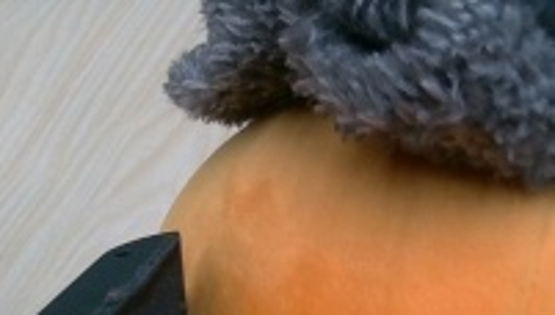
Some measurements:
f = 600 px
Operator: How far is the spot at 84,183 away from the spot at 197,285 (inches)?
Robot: 7.8in
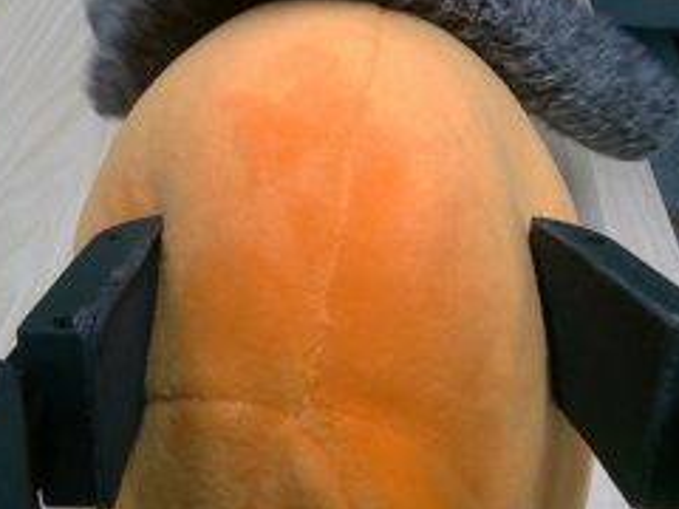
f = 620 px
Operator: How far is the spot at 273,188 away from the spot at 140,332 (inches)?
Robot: 1.0in
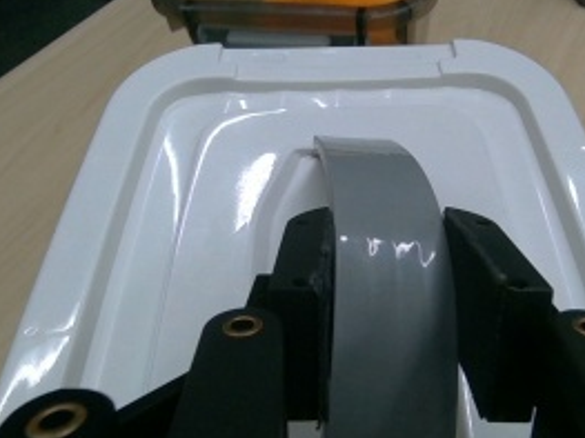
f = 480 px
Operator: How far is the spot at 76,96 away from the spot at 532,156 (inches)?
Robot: 16.1in
